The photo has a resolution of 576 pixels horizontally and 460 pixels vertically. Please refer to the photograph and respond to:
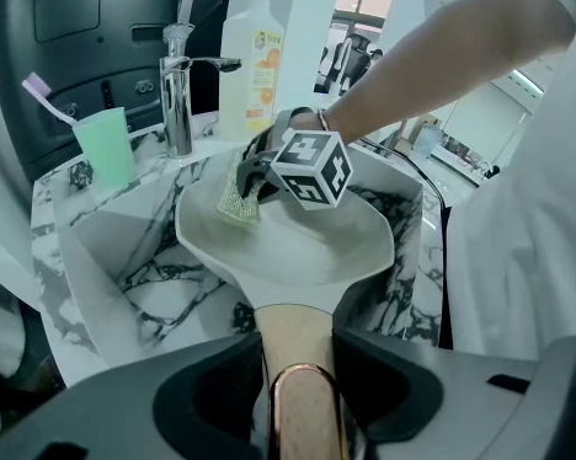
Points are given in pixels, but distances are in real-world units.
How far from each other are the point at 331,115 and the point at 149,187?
27.3 cm

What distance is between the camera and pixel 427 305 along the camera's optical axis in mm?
113

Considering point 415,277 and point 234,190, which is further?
point 234,190

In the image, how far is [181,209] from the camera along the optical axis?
0.716ft

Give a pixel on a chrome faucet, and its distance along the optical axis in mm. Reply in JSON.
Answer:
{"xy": [179, 86], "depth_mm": 207}

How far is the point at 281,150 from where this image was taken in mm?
215

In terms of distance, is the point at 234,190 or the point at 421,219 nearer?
the point at 421,219

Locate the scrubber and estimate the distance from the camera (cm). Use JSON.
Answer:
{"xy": [236, 201], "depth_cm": 33.3}

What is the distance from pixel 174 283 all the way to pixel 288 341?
9.56 inches

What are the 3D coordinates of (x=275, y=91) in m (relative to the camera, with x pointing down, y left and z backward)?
(-0.275, 0.026, -0.327)

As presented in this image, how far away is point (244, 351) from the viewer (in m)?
0.07

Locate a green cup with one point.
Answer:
[102,145]

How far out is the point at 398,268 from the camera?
0.598 feet

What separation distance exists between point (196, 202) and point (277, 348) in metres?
0.25

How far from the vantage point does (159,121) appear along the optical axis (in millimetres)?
504

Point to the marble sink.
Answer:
(100, 284)

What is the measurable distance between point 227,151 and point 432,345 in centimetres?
37.5

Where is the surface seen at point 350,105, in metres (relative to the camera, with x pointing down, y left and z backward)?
(-0.169, -0.082, -0.221)

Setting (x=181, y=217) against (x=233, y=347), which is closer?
(x=233, y=347)

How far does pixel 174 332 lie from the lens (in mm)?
211

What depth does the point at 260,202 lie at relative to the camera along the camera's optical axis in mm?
354

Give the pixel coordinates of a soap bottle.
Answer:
(255, 57)
